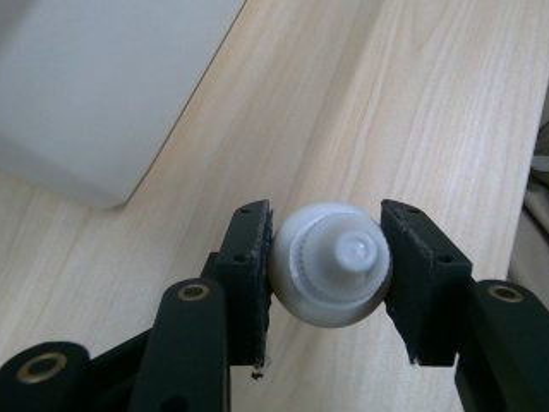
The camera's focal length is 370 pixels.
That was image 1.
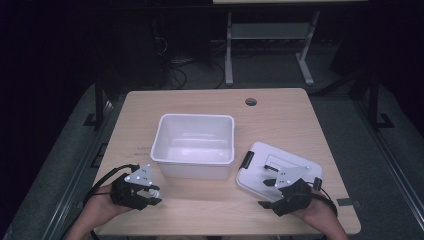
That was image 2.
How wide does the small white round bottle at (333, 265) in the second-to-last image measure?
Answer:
In reality, the small white round bottle at (333, 265) in the second-to-last image is 0.028 m wide.
